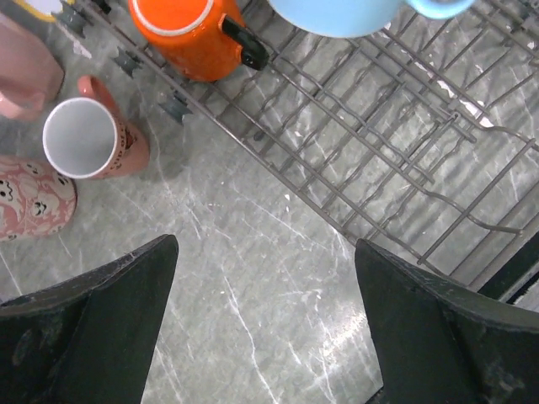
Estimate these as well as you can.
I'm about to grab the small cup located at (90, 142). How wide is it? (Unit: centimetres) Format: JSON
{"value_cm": 7.2}

